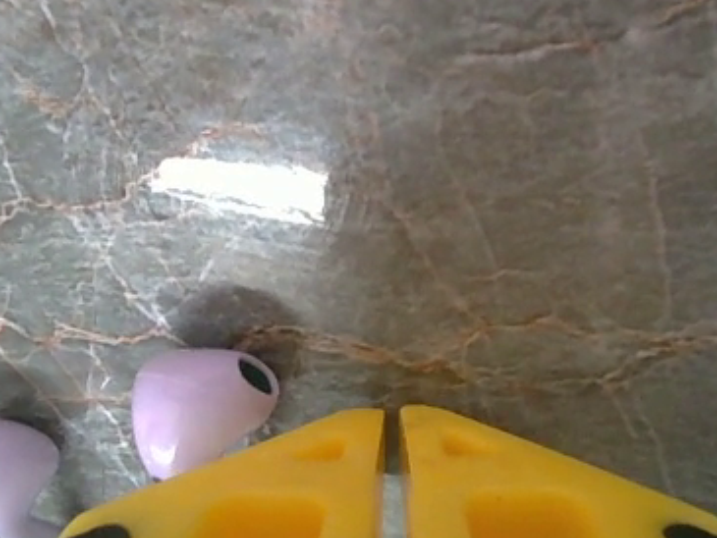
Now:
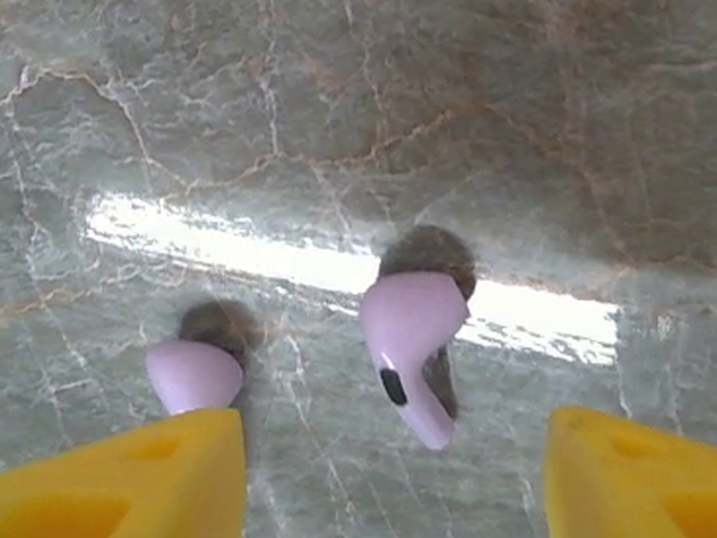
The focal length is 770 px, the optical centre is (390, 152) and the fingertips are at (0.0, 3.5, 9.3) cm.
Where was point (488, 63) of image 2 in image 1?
[235, 69]
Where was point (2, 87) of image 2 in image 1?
out of view
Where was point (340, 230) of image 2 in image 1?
[119, 288]
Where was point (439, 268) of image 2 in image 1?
[242, 332]
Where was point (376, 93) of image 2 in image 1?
[110, 118]
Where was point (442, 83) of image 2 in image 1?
[186, 100]
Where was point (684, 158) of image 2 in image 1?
[528, 186]
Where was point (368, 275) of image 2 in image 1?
[166, 339]
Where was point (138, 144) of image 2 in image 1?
out of view
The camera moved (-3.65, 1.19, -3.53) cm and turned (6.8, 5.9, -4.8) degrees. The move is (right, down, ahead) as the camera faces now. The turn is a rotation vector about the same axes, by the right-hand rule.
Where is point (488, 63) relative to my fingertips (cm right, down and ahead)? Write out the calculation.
In image 1: (235, 69)
Lens distortion: small
Corrected for the turn = (235, 69) rotated by (-6.8, -5.9, 4.8) degrees = (156, 143)
Disparity in x = 156 - 488 = -332 px
Pixels from centre = 156 - 390 = -234 px
Depth = (focal length * move right - pixels from centre * move ahead) / disparity = (770 * (-3.65) - (-234) * (-3.53)) / (-332) = (-2810.5 - 826.02) / (-332) = -3636.52 / (-332) = 11.0 cm
Right of the camera = (x - centre x) * depth / focal length = (488 - 390) * 11.0 / 770 = 1.4 cm
Down from the camera = (y - centre y) * depth / focal length = (63 - 152) * 11.0 / 770 = -1.3 cm
Offset = (right, down, depth) - fingertips = (1.4, -1.3, 11.0) - (0.0, 3.5, 9.3) = (1.4, -4.8, 1.7) cm
Would closing now pinch that exact spot? no
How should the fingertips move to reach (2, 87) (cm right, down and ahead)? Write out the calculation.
In image 1: out of view, so can't triangulate
Depth ~ 12.9 cm
Right of the camera = (x - centre x) * depth / focal length = (2 - 390) * 12.9 / 770 = -6.5 cm
Down from the camera = (y - centre y) * depth / focal length = (87 - 152) * 12.9 / 770 = -1.1 cm
Offset = (right, down, depth) - fingertips = (-6.5, -1.1, 12.9) - (0.0, 3.5, 9.3) = (-6.5, -4.6, 3.6) cm
Would closing now pinch that exact spot? no
